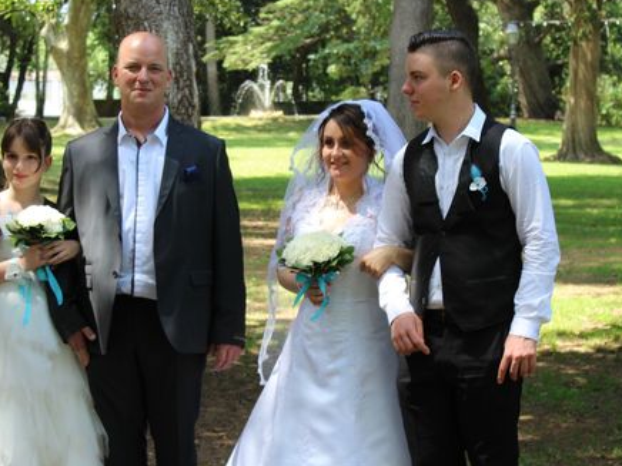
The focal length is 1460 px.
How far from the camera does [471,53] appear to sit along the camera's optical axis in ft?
17.3

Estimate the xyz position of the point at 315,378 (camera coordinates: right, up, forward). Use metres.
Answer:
(0.02, -0.57, 5.78)

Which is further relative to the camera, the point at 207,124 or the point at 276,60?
the point at 276,60

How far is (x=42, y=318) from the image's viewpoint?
5.75 metres

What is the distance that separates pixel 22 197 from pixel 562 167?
107 feet

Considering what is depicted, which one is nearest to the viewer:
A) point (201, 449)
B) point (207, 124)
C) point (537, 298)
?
point (537, 298)

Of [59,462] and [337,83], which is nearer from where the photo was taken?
[59,462]

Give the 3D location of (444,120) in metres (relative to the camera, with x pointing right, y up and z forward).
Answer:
(0.48, 0.40, 5.25)

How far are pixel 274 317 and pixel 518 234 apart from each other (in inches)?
64.4

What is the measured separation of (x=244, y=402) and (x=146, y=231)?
4566 mm

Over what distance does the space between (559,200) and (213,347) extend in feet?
72.5

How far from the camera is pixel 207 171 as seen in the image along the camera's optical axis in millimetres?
5747

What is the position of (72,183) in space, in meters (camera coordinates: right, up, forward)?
(-0.95, 0.20, 5.80)

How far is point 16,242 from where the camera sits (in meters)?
5.57

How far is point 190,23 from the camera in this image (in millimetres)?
9529

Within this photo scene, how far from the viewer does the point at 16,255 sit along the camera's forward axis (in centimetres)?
577

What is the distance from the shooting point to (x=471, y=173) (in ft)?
16.9

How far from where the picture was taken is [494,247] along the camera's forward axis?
5.15 meters

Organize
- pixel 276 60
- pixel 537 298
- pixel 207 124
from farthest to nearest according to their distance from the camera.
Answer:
pixel 276 60, pixel 207 124, pixel 537 298

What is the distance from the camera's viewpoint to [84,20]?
164 feet

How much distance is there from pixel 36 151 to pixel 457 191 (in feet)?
5.63

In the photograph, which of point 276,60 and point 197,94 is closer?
point 197,94

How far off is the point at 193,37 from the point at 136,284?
14.0ft
